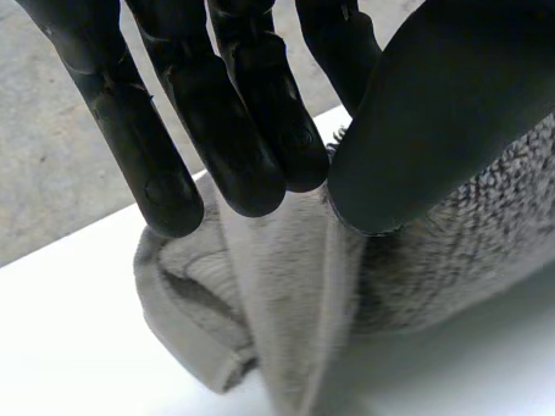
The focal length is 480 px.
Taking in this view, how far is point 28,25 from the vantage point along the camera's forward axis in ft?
1.94

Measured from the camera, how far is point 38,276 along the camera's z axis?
0.53 meters

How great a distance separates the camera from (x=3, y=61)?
586mm

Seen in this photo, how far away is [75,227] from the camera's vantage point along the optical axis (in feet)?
2.12

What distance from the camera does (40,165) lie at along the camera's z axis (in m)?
0.62

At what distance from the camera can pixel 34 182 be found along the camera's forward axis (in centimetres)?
62.0
